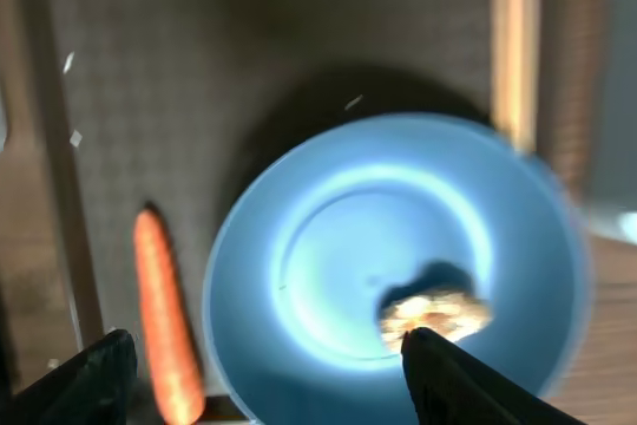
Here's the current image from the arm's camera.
Q: During a left-to-right gripper sweep in the camera's view, is the carrot reached before or after the gripper's present spot?
A: before
Q: Looking at this photo directly, which side of the picture is the carrot on, right or left?
A: left
